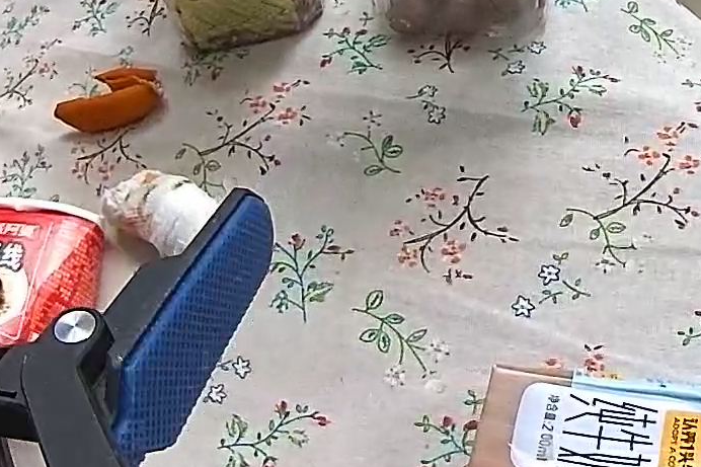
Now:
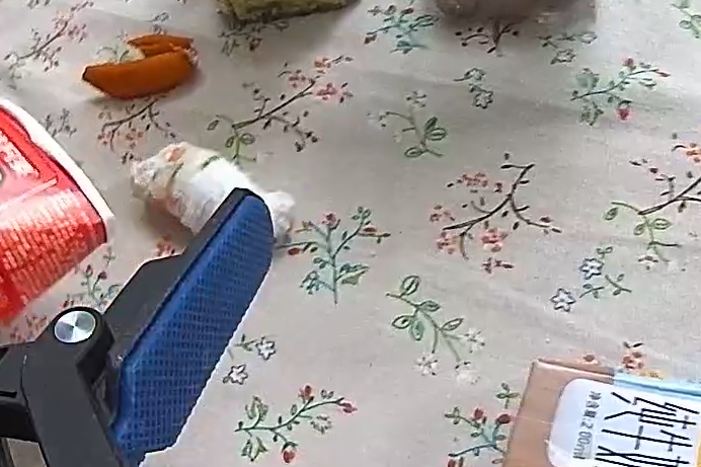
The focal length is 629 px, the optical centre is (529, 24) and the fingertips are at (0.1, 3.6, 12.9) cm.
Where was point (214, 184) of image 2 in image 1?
[186, 205]
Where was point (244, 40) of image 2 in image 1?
[206, 69]
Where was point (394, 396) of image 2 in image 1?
[366, 408]
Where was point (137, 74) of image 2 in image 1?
[106, 108]
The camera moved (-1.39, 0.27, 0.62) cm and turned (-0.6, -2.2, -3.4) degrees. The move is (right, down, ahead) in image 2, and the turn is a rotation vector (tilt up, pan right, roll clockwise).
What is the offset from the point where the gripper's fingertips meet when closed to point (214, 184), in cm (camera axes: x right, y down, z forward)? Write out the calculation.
Same point in image 1: (186, 205)
Lens distortion: too large to triangulate
Estimated depth ≈ 23.9 cm
Right of the camera ≈ -13.5 cm
Down from the camera ≈ 6.9 cm
Offset = (right, down, depth) - fingertips = (-13.5, 6.9, 23.9) - (0.1, 3.6, 12.9) = (-13.6, 3.3, 11.0) cm
Between the fingers? no
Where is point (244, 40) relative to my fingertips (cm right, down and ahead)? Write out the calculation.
Same point in image 1: (206, 69)
Lens distortion: too large to triangulate
Estimated depth ≈ 32.1 cm
Right of the camera ≈ -15.7 cm
Down from the camera ≈ 0.9 cm
Offset = (right, down, depth) - fingertips = (-15.7, 0.9, 32.1) - (0.1, 3.6, 12.9) = (-15.8, -2.7, 19.2) cm
Between the fingers? no
